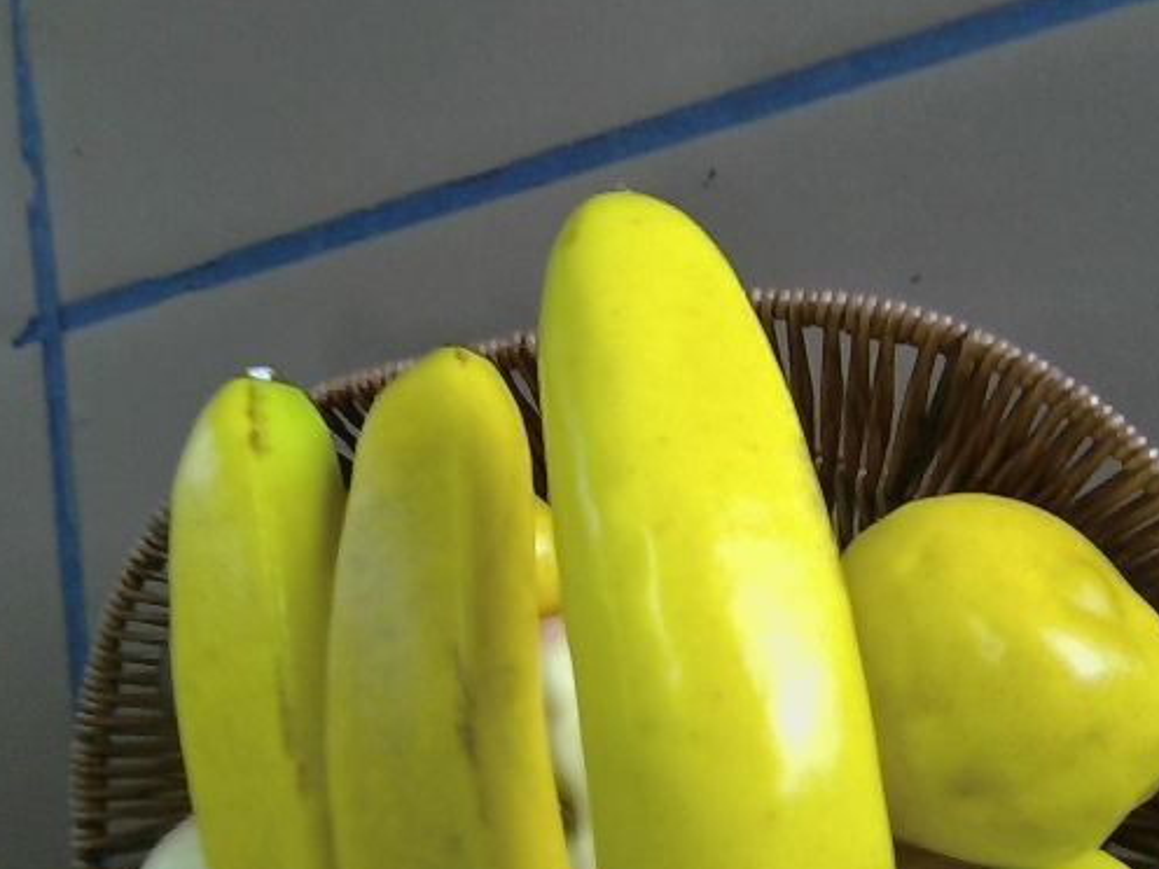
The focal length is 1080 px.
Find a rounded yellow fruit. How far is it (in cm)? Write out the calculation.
Pixel: (1026, 678)
Endpoints: (993, 495), (1061, 860)
Size in the image = √((1061 − 993)² + (860 − 495)²) = 371 px
Actual size ≈ 7.3 cm
Depth = focal length × actual size ÷ size in the image = 1080 × 7.3 ÷ 371 = 21.3 cm
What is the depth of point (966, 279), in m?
0.28
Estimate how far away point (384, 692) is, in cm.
20.9
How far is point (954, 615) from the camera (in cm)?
20.4
